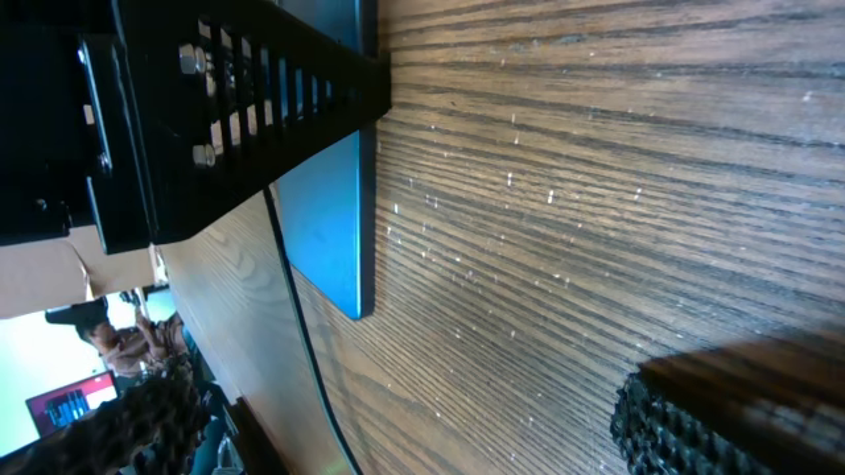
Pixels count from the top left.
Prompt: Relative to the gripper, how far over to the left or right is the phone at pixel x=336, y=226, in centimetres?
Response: Around 3.5cm to the left.

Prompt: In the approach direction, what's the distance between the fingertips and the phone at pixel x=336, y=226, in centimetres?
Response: 9.4cm or so.

